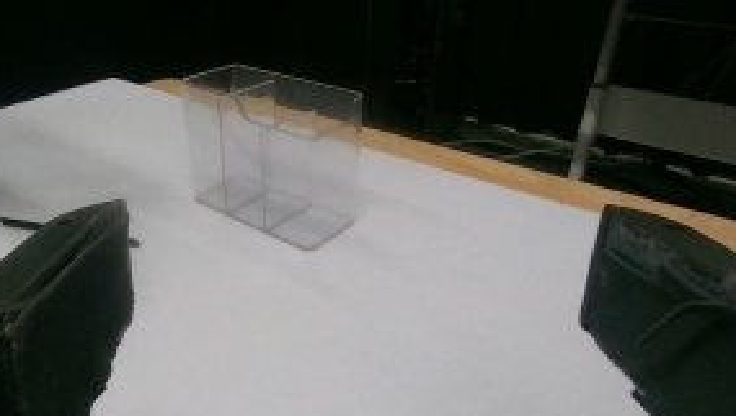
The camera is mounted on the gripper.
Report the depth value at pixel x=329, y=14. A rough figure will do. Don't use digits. one thousand four hundred ninety-six millimetres
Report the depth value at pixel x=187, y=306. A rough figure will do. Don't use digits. three hundred thirty-three millimetres
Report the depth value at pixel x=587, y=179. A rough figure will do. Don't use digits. one thousand nine hundred forty-eight millimetres
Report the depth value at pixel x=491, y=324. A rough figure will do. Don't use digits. three hundred forty millimetres
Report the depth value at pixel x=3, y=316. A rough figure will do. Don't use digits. fifty-eight millimetres
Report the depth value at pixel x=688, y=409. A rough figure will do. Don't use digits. seventy-six millimetres
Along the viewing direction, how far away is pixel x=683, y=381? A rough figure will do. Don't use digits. seventy-six millimetres
